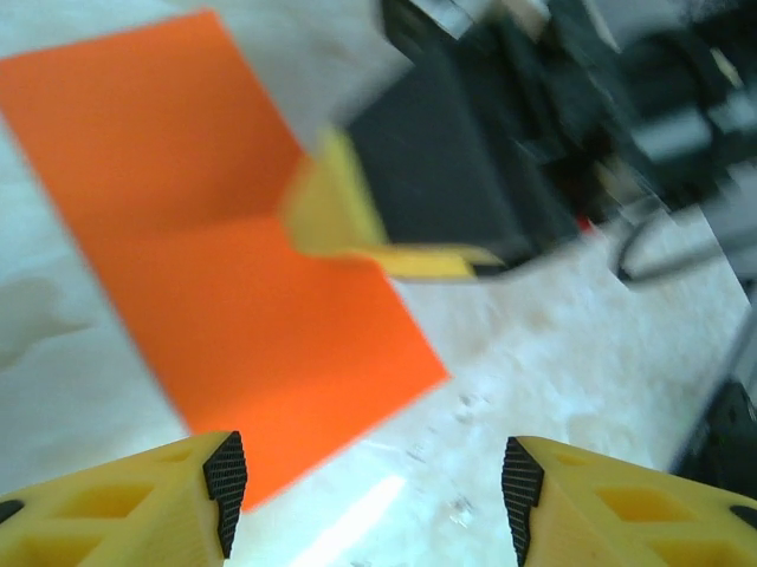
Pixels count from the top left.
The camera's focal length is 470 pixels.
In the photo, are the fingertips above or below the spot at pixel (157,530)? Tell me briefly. In the photo, the fingertips are above the spot at pixel (157,530).
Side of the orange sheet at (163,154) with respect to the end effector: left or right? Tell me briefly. Going by the photo, left.
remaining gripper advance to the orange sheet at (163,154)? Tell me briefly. Roughly 14.0 centimeters ahead of the tips.
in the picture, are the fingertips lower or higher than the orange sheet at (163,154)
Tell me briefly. In the picture, the fingertips appear lower than the orange sheet at (163,154).
